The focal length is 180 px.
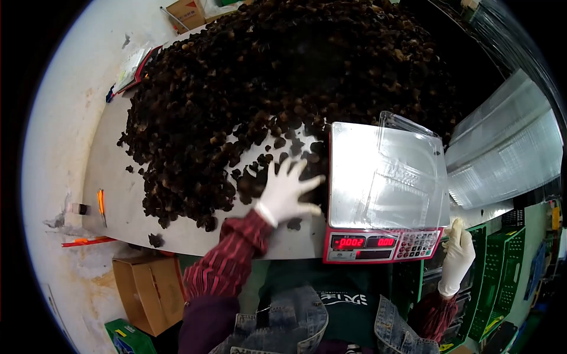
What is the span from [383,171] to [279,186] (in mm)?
216

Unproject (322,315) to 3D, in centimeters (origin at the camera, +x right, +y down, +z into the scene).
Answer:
(3.5, 19.5, 22.3)

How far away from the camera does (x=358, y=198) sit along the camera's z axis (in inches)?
13.11

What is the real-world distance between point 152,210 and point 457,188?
3.065 feet

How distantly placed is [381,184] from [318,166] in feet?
0.528

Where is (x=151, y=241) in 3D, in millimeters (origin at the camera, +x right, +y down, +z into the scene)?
(-478, 178, 420)

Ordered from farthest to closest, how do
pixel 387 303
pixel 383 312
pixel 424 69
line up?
pixel 424 69
pixel 387 303
pixel 383 312

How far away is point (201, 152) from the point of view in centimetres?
44.8

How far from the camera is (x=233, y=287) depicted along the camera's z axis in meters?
0.299

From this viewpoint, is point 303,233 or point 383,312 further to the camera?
point 303,233

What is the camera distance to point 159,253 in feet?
4.222

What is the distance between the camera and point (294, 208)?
1.205 ft

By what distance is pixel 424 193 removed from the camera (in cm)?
32.9

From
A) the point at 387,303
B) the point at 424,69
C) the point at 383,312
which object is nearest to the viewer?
the point at 383,312

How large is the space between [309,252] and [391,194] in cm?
23.2

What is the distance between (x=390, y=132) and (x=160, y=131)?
0.679 metres

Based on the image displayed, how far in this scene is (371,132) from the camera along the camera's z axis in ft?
1.199

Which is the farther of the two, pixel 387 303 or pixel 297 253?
pixel 297 253

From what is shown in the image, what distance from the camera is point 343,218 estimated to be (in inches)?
12.88

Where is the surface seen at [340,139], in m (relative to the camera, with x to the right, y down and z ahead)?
(0.085, -0.097, 0.359)

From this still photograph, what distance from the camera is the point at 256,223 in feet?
1.086

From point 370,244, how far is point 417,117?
0.385 meters
